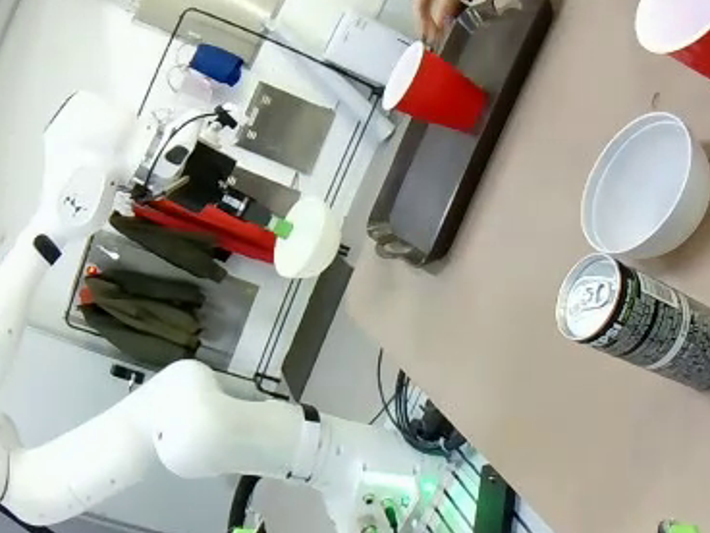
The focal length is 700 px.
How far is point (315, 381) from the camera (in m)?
4.100
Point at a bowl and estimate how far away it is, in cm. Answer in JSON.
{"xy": [647, 188], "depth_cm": 52.9}
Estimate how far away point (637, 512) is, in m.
0.453
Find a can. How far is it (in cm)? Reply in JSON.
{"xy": [618, 309], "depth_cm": 36.6}
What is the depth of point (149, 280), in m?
4.143
